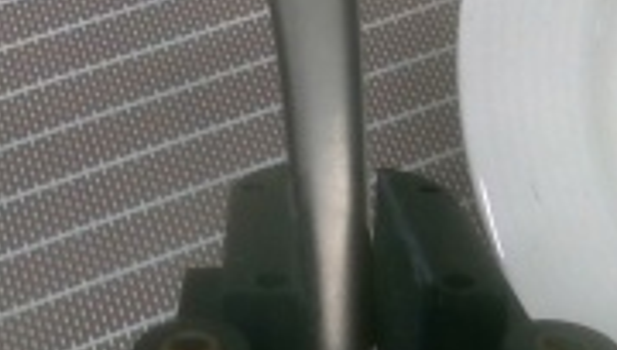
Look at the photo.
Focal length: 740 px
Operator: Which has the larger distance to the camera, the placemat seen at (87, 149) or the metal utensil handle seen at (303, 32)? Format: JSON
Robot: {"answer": "placemat"}
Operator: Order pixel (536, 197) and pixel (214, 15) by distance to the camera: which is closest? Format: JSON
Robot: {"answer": "pixel (536, 197)"}
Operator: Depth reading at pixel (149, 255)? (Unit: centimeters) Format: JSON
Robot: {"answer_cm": 16.4}
